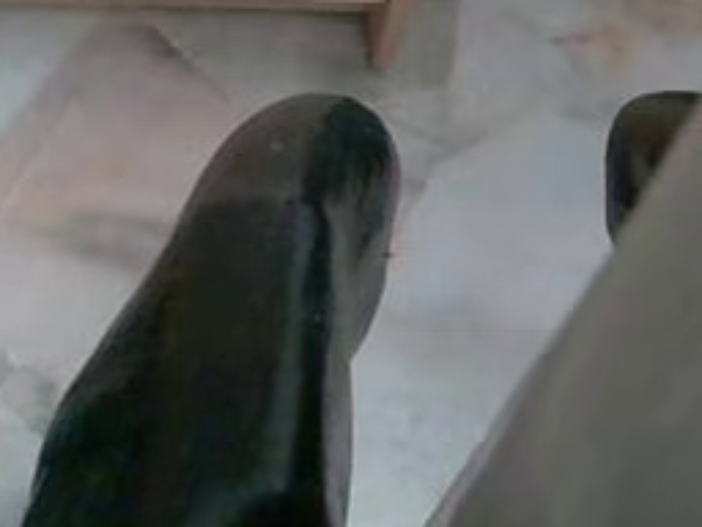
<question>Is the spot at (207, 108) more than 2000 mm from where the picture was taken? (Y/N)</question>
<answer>N</answer>
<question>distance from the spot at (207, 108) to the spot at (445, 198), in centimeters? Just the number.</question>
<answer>20.2</answer>
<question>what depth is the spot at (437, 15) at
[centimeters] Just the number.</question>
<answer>94.6</answer>
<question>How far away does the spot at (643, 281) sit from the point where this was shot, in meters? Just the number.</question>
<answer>0.084</answer>
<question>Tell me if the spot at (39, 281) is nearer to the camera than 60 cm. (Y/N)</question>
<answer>N</answer>
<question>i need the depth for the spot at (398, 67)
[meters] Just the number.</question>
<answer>0.918</answer>
